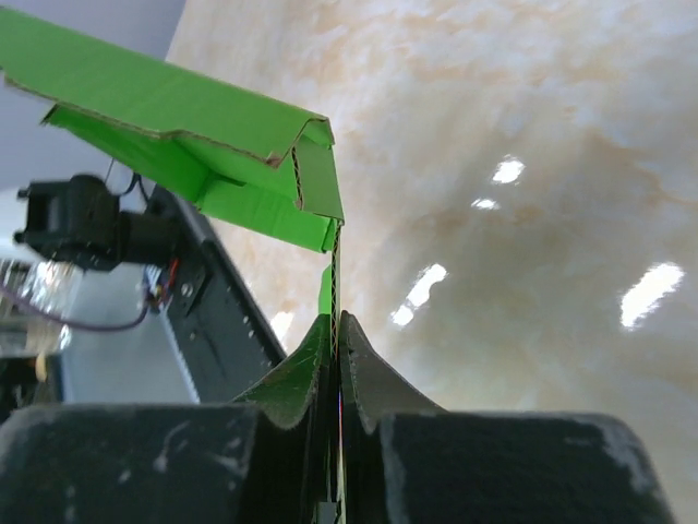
| the point at [74, 95] z distance from camera | 3.1 inches |
| nearer to lens (the point at [95, 312] / the point at [641, 265]) | the point at [641, 265] |
| distant one of the point at [500, 50], the point at [320, 238] | the point at [500, 50] |
